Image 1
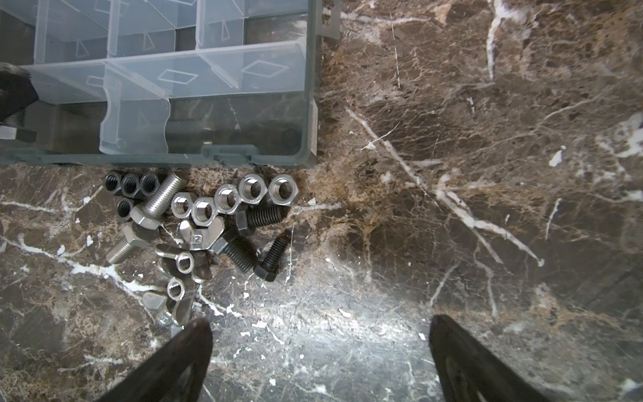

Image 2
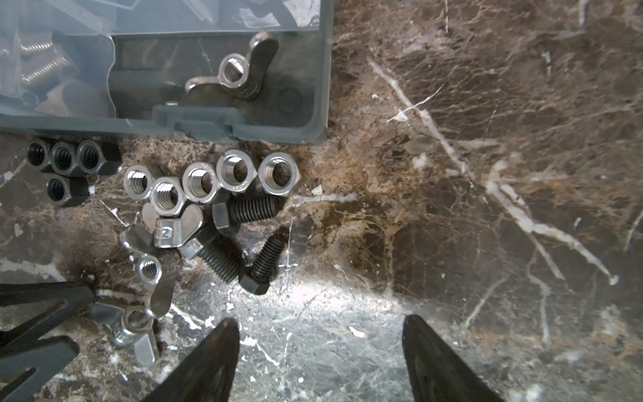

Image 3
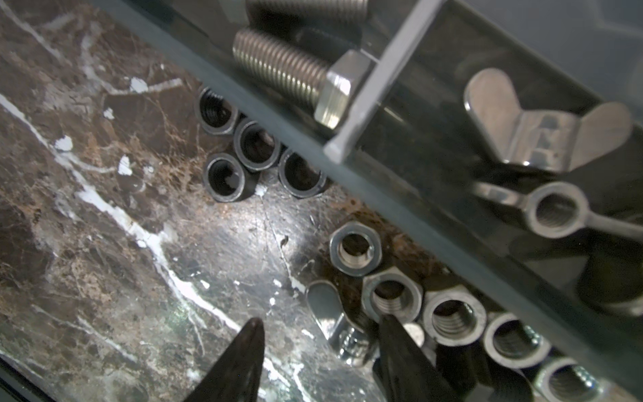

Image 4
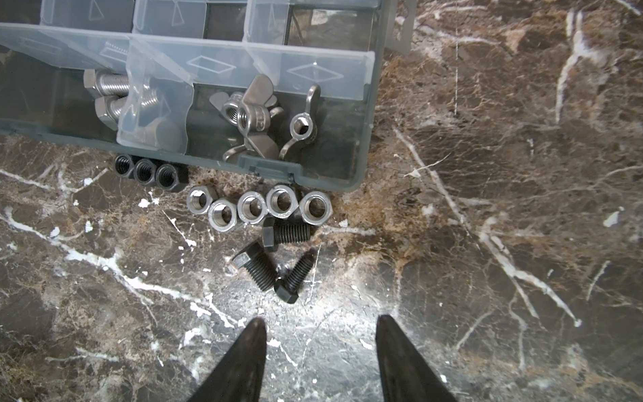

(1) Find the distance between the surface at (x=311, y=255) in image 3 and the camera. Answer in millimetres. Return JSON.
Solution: {"value_mm": 111}
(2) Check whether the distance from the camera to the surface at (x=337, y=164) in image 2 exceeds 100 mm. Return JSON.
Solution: {"value": true}
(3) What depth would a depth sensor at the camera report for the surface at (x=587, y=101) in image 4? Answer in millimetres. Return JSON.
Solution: {"value_mm": 150}
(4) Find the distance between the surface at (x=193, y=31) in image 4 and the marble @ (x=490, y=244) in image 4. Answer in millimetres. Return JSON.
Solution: {"value_mm": 269}
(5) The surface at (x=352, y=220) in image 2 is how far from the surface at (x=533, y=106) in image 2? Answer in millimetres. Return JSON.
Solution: {"value_mm": 112}
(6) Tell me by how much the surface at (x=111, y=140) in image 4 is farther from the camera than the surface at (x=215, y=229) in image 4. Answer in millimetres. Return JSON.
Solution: {"value_mm": 29}
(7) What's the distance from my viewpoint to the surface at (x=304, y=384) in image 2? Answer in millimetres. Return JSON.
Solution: {"value_mm": 152}
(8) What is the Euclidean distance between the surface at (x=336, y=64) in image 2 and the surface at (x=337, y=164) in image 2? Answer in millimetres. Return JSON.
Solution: {"value_mm": 55}
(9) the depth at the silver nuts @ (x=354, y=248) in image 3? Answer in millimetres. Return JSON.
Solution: {"value_mm": 106}
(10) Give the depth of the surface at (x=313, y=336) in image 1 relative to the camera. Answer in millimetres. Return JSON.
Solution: {"value_mm": 185}
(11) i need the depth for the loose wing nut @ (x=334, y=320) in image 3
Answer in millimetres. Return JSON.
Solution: {"value_mm": 101}
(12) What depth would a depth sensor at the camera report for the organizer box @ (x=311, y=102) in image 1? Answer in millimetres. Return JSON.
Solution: {"value_mm": 143}
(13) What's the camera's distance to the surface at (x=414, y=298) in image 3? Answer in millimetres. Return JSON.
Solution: {"value_mm": 93}
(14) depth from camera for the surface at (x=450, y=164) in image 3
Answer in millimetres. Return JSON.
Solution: {"value_mm": 91}
